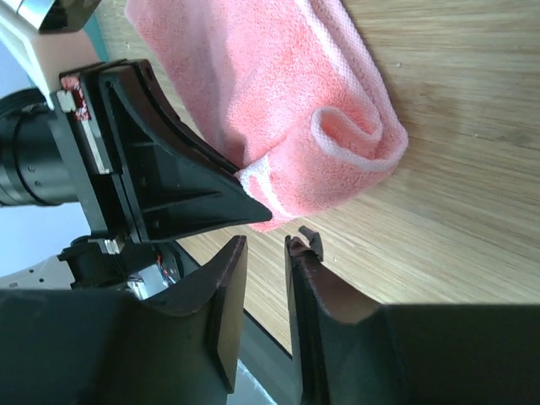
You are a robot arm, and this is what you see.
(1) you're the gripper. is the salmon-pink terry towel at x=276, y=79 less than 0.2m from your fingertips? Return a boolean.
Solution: True
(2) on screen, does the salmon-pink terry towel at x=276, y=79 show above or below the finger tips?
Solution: Above
